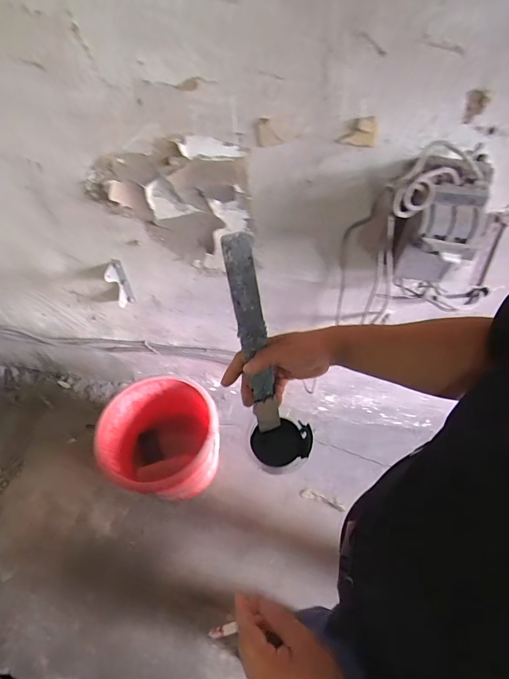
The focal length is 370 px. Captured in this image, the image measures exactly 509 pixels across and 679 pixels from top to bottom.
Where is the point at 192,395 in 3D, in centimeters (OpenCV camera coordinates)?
(-21.7, 19.6, 129.4)

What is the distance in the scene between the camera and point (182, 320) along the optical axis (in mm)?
1196

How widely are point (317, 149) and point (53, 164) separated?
0.58 meters

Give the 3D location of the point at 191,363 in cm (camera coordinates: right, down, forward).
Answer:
(-24.0, 9.0, 140.3)

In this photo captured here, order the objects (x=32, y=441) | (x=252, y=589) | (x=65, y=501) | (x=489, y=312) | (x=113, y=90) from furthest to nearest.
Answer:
(x=32, y=441)
(x=65, y=501)
(x=252, y=589)
(x=489, y=312)
(x=113, y=90)

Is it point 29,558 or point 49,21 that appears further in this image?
point 29,558

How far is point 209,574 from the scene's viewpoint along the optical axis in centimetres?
121.4

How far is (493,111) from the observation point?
595 millimetres

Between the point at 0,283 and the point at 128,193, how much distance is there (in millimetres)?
716

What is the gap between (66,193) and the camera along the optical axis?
872mm

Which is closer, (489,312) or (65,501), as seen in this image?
(489,312)

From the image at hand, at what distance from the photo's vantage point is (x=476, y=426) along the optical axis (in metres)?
0.46

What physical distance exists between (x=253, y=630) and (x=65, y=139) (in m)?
0.90

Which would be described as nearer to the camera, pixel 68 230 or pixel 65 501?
pixel 68 230

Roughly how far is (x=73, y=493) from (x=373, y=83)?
155.8 centimetres

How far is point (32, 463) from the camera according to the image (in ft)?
4.89

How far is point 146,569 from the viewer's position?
48.18 inches

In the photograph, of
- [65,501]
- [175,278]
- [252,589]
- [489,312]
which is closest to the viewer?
[489,312]

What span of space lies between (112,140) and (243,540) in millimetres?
1233

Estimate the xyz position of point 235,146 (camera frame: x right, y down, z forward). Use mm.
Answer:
(-38, -374, 713)

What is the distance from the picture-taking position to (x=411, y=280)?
813 mm

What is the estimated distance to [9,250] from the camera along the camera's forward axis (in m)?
1.09

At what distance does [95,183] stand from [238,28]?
451 millimetres
